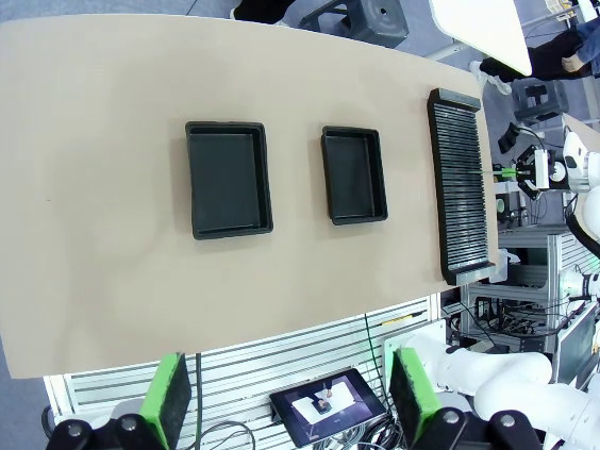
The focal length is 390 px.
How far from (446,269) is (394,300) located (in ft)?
0.564

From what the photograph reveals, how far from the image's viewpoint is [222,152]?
64.1 centimetres

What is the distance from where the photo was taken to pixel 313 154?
2.390 feet

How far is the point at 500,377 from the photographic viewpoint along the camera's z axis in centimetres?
73.2

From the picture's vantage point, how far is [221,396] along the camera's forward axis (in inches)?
30.19

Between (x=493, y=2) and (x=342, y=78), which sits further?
(x=493, y=2)

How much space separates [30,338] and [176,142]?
0.398 metres

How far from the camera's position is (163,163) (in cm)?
59.1

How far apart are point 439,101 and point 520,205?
7.145 ft

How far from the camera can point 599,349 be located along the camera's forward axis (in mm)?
1859

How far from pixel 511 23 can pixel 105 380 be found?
1710 mm

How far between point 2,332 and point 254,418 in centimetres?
57.5

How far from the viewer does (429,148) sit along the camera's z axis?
0.889 metres

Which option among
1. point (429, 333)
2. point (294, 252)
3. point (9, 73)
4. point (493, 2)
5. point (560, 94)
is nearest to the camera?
point (9, 73)

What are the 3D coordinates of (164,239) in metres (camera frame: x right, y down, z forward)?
(-0.217, 0.023, 0.589)

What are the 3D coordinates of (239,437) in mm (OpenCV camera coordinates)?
(-136, 487, 781)

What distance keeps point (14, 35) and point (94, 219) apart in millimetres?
357

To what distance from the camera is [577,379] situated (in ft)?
5.462

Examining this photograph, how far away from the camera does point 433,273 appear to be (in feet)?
2.906

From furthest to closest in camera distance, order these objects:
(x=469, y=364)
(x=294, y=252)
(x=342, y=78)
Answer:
(x=469, y=364) → (x=342, y=78) → (x=294, y=252)

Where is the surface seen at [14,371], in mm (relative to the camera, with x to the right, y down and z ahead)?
(-449, 226, 453)

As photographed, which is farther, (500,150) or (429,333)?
(500,150)

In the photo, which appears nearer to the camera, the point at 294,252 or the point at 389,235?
the point at 294,252
